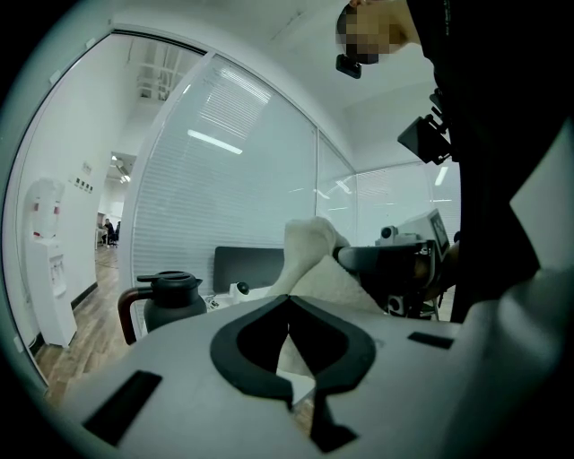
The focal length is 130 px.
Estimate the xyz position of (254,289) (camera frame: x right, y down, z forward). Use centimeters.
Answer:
(-19.2, 34.8, 73.7)

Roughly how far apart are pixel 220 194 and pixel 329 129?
1606 mm

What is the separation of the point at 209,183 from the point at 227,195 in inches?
4.52

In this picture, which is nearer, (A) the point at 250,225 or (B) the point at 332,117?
(A) the point at 250,225

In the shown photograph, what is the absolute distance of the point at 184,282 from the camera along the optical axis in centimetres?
20.9

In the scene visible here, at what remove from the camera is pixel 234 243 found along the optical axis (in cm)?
71.9

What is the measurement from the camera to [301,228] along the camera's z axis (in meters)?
0.15

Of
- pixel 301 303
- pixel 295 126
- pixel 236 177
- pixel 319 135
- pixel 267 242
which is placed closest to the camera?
pixel 301 303

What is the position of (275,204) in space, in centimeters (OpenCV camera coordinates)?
(-8.0, -16.9, 91.8)

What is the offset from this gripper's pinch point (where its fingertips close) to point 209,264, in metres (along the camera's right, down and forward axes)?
(-0.404, 0.128, 0.512)

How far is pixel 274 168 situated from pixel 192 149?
53.8 cm

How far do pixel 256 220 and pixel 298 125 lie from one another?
39.42 inches

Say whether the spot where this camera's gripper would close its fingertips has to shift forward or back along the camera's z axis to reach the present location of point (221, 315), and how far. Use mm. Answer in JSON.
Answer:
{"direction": "back", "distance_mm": 39}

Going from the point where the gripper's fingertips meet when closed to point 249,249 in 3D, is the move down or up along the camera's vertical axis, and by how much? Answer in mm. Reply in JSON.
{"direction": "down", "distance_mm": 59}

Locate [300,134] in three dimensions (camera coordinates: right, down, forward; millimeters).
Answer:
(127, -897, 1116)

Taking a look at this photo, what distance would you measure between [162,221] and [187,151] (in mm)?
367

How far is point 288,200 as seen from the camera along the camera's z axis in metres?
1.00

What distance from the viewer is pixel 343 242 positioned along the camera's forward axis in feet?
0.47

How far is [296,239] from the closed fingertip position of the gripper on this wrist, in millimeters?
58

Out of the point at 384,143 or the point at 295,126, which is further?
the point at 384,143

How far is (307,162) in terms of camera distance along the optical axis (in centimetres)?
116.6

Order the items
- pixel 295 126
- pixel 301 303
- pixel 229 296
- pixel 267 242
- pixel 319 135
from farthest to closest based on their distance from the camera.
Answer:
1. pixel 319 135
2. pixel 295 126
3. pixel 267 242
4. pixel 229 296
5. pixel 301 303

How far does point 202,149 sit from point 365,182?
2.25 metres

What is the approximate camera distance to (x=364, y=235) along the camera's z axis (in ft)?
6.31

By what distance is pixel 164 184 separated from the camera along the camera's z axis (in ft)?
1.55

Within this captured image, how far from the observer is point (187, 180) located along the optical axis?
54.7cm
